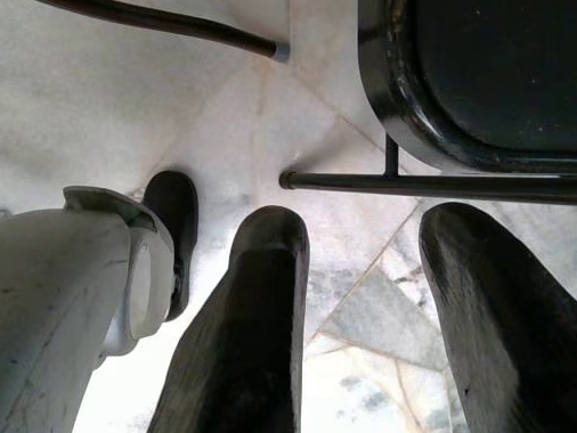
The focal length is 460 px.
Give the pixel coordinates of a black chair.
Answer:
(521, 35)

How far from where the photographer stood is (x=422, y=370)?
681mm

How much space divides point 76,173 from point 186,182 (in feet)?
0.463

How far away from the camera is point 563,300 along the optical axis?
65 mm

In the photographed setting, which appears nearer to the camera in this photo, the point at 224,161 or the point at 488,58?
the point at 488,58

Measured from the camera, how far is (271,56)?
602 millimetres

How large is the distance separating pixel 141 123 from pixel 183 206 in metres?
0.124

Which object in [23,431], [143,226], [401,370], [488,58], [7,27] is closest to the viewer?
[23,431]

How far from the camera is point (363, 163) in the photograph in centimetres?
63.6

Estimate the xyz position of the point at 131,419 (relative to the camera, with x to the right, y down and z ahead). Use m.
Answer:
(-0.213, 0.277, 0.660)

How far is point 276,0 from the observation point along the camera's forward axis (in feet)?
1.929

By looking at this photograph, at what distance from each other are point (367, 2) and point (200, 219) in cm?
45.5

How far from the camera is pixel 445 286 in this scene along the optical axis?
0.087 meters

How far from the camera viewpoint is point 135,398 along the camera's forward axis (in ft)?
2.154

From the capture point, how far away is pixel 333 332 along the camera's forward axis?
2.186 ft

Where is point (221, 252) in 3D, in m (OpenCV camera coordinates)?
(-0.090, 0.048, 0.641)

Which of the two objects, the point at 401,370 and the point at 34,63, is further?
the point at 401,370

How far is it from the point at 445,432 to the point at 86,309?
65.6 centimetres
